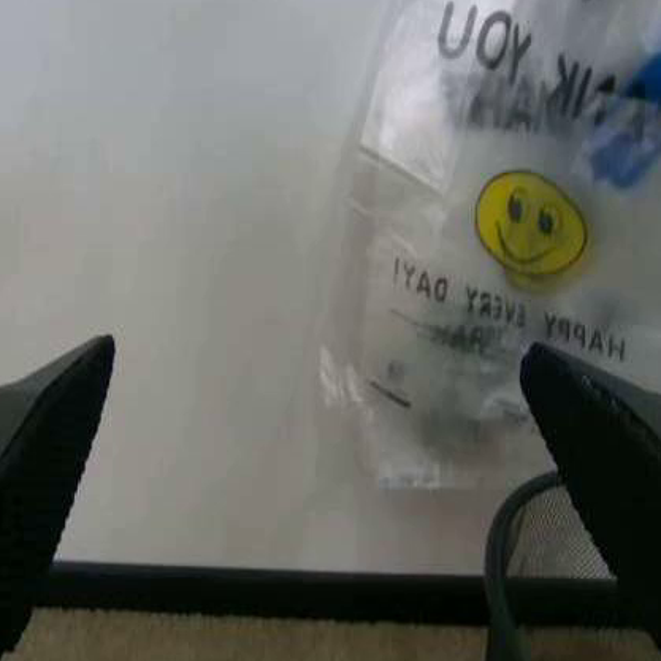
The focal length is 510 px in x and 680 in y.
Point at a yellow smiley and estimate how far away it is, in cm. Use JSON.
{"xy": [533, 227], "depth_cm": 43.5}
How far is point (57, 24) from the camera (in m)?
0.420
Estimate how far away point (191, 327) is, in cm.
50.1
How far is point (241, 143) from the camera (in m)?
0.447
